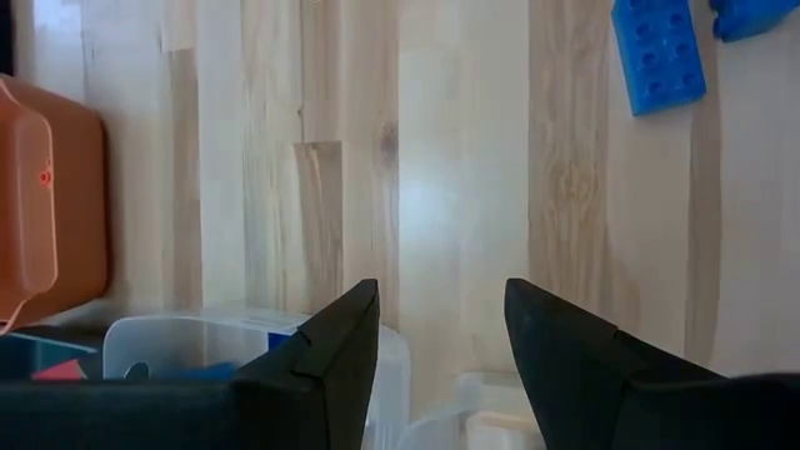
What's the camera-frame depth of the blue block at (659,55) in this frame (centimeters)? about 21.8 centimetres
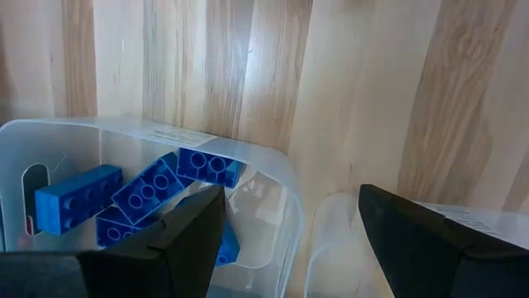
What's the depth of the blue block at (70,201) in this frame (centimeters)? about 19.6 centimetres
